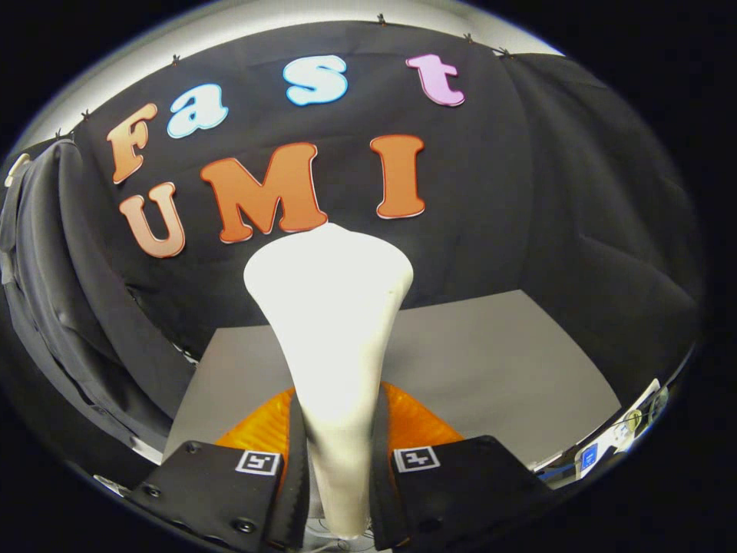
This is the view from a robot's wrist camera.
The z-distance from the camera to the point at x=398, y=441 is 0.082 m.
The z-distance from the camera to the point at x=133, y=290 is 0.801 m.
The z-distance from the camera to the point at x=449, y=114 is 0.684 m.
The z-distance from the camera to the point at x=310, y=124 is 0.648 m.
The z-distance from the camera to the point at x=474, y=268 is 1.034 m.
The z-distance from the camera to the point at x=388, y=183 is 0.810 m.
